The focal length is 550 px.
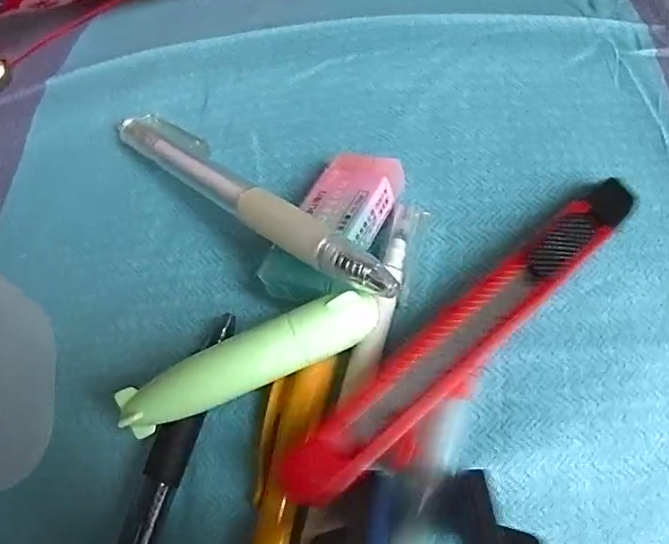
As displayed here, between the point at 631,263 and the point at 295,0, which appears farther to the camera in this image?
the point at 295,0

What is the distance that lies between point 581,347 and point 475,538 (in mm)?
63

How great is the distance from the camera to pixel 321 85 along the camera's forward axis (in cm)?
18.5

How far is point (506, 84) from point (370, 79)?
4.6cm

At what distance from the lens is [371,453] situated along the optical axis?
109 millimetres

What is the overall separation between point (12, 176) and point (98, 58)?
0.214 feet

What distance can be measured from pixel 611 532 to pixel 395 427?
5.9cm

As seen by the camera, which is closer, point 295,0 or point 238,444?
point 238,444

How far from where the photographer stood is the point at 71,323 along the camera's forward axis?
0.529 ft

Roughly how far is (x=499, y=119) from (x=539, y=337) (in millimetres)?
74

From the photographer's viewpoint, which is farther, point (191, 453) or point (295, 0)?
point (295, 0)

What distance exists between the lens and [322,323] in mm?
123

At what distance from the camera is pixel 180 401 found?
12.5cm

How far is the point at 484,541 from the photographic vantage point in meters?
0.09

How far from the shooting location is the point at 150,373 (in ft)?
0.49

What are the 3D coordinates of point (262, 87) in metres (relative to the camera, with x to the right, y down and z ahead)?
(-0.027, -0.066, 0.190)

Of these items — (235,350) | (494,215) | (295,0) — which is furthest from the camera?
(295,0)

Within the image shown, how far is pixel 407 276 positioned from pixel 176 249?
0.07m

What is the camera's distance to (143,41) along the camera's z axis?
22.1 cm

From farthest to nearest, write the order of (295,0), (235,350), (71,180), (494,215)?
(295,0), (71,180), (494,215), (235,350)

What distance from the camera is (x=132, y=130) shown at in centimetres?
18.5

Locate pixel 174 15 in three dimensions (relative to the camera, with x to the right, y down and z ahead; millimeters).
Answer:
(-76, -118, 227)

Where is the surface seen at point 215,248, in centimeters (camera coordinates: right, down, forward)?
(-3.6, -0.7, 16.3)
